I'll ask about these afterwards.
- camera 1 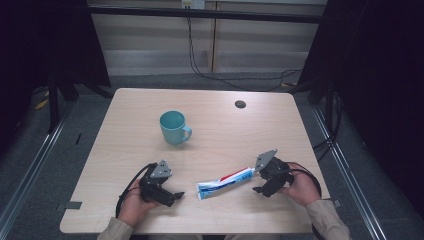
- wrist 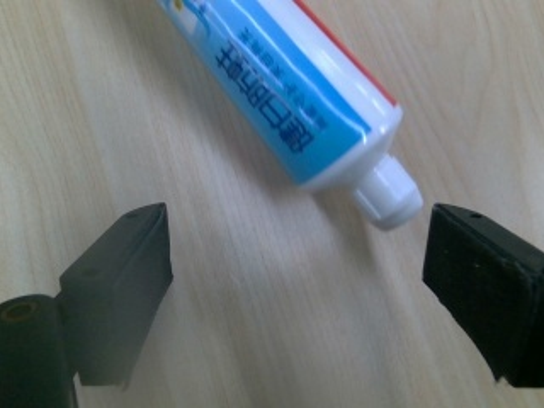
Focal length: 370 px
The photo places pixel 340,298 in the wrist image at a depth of 12.6 centimeters.
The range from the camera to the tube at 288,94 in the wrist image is 9.1 centimeters.
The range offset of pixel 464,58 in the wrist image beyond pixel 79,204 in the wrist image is 2.8 centimeters.
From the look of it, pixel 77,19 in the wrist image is 12.0 centimeters from the camera.
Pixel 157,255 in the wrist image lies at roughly 8.6 centimeters from the camera.
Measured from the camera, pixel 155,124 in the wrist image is 12.1 centimeters away.
